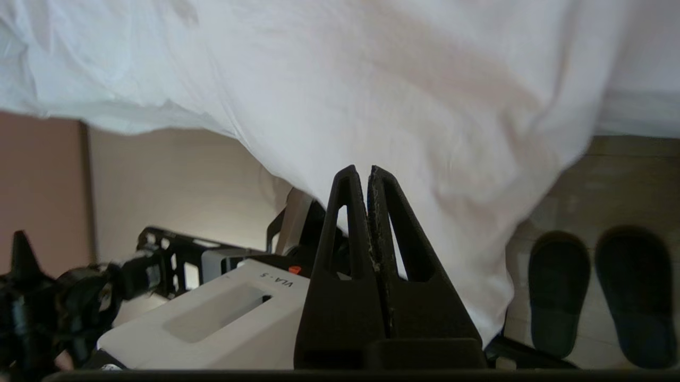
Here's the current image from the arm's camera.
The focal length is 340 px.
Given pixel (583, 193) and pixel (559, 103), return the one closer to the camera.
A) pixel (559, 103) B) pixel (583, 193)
A
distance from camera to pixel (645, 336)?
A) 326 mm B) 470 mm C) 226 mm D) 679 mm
D
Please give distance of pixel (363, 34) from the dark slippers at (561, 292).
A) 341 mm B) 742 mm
B
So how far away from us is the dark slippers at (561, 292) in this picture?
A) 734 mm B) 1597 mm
A
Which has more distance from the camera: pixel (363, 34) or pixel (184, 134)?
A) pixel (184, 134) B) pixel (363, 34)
A
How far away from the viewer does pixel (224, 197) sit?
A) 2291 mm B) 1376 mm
B
